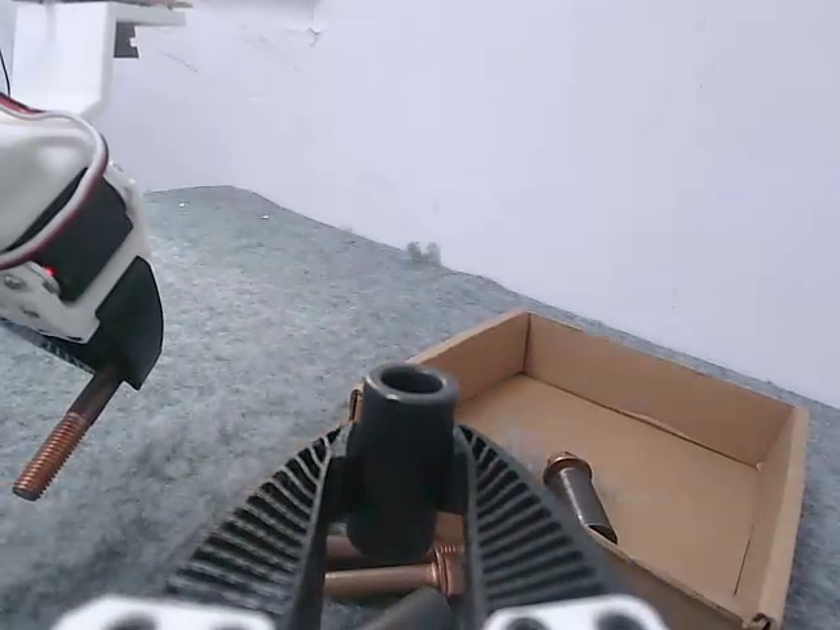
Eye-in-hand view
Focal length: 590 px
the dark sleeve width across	2 cm.
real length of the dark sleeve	4 cm.
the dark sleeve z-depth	11 cm.
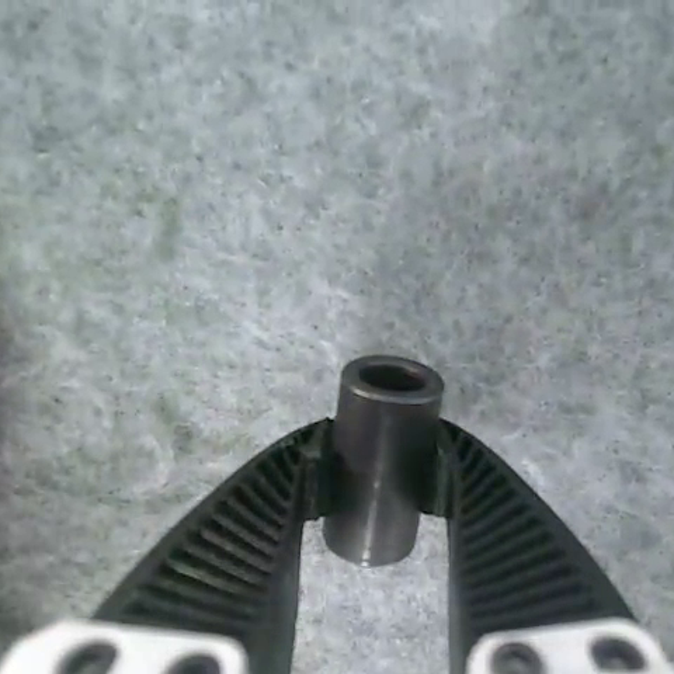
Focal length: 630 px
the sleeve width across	2 cm.
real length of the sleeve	4 cm.
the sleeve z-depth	12 cm.
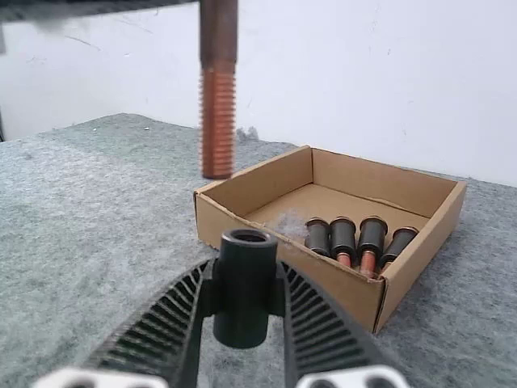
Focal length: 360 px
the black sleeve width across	2 cm.
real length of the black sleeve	4 cm.
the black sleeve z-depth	12 cm.
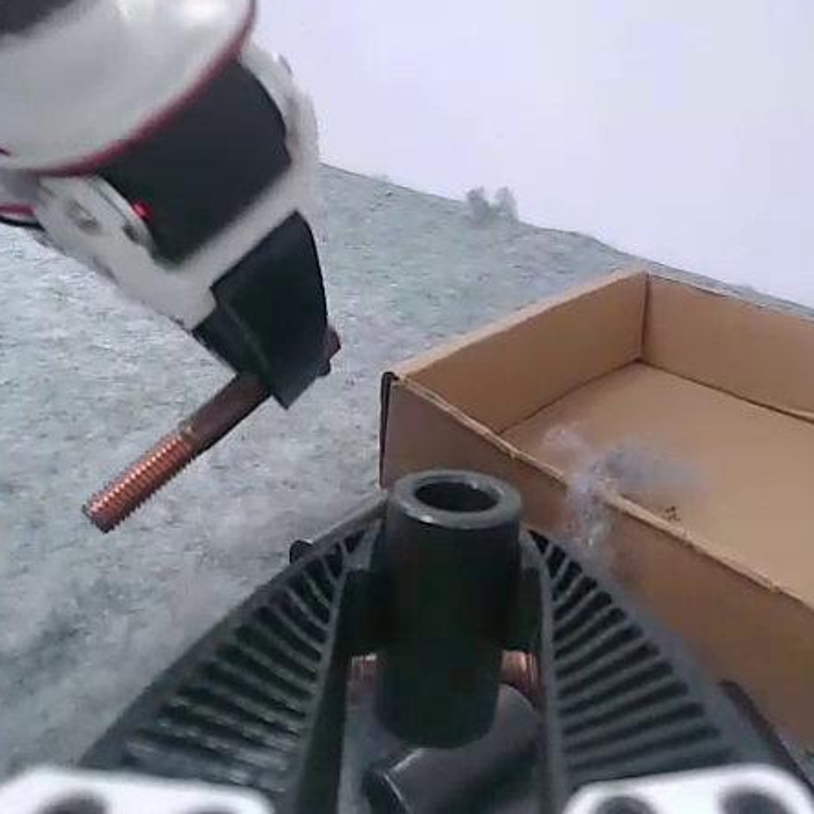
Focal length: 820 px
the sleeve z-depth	11 cm.
